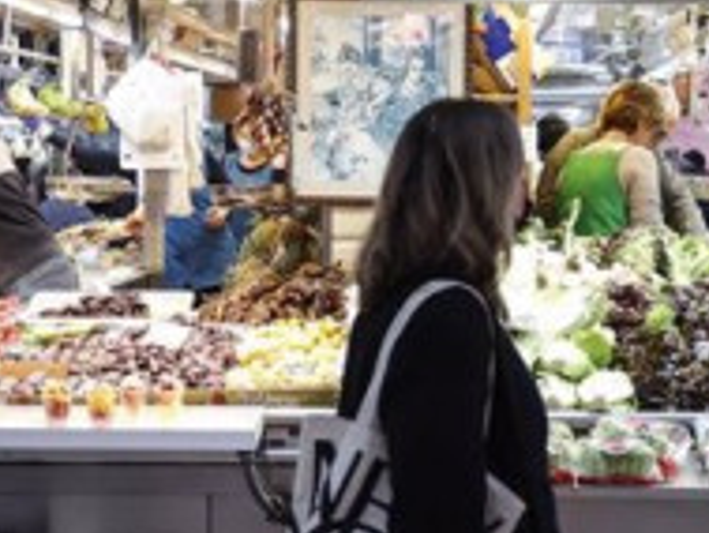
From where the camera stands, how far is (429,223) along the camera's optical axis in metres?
3.06

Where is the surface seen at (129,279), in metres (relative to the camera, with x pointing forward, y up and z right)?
(9.36, -0.06, -0.97)

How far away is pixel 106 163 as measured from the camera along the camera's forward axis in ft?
51.1

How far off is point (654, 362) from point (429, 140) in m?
2.62

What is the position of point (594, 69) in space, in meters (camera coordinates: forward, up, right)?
(21.42, 1.96, 2.39)

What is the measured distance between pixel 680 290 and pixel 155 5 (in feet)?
21.5

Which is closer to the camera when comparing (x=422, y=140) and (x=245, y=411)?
(x=422, y=140)

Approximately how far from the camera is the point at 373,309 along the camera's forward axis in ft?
10.1

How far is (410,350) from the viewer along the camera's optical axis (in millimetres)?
2946

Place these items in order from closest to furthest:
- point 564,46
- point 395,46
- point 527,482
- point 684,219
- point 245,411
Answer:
point 527,482
point 245,411
point 395,46
point 684,219
point 564,46

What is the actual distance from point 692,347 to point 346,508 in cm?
282

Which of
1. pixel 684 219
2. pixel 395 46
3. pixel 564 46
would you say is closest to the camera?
pixel 395 46

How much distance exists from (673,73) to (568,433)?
38.3 ft

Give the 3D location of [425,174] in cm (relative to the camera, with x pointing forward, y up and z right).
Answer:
(308, 13, 10)

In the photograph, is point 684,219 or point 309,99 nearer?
point 309,99

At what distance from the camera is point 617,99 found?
8472mm

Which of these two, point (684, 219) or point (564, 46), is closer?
point (684, 219)

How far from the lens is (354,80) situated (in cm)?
713

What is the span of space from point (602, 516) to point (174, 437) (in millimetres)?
1083

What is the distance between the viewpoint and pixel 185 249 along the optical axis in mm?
10725

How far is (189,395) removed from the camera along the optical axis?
5415 millimetres

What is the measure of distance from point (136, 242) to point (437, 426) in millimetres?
7996

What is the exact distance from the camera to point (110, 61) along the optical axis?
18699 mm
